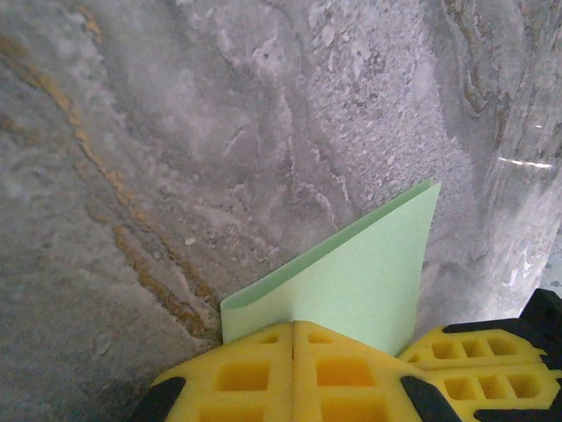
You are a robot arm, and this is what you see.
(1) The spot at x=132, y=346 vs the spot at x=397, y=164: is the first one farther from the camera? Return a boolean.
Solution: False
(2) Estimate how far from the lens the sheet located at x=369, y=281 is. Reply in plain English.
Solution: In this image, the depth of the sheet located at x=369, y=281 is roughly 4.6 inches.
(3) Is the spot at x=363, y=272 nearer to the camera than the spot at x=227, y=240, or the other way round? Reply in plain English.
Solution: Weighing the spot at x=227, y=240 against the spot at x=363, y=272 for camera distance, the nearer is the spot at x=227, y=240.
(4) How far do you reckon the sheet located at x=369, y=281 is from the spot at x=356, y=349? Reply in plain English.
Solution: The estimated distance from the spot at x=356, y=349 to the sheet located at x=369, y=281 is 1.8 inches.
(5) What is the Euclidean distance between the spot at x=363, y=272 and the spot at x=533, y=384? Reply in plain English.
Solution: The distance from the spot at x=363, y=272 to the spot at x=533, y=384 is 3.4 inches.
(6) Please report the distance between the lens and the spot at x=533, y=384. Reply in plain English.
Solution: The spot at x=533, y=384 lies at roughly 5.2 inches from the camera.
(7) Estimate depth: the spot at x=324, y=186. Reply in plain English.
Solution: The range from the camera to the spot at x=324, y=186 is 3.4 inches.
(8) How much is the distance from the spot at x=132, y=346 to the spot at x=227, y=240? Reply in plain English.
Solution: The distance separating the spot at x=132, y=346 and the spot at x=227, y=240 is roughly 1.0 inches.
